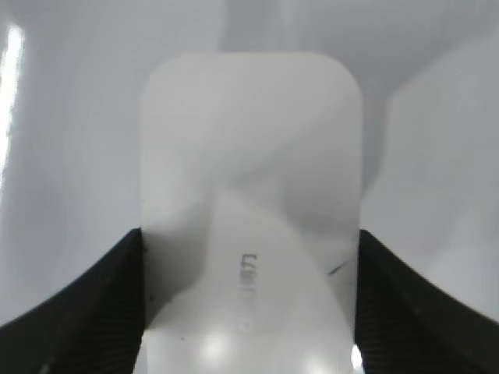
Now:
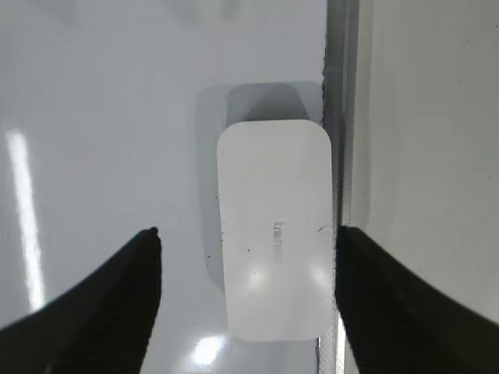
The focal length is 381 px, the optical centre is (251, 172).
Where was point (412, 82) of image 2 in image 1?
out of view
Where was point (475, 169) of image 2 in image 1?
out of view
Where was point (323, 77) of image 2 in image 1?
out of view
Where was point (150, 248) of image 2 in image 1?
on the gripper
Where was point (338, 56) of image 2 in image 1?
out of view
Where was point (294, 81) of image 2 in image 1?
out of view
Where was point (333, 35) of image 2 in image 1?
out of view
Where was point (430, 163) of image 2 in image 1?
out of view
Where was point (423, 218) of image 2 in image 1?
out of view
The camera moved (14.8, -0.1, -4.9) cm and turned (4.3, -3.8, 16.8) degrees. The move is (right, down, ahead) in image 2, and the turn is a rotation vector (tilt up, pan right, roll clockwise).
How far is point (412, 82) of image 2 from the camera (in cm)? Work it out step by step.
In image 1: out of view, so can't triangulate
Depth by eye ≈ 22.4 cm
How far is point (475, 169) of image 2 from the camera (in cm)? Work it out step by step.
In image 1: out of view, so can't triangulate
Depth by eye ≈ 23.5 cm
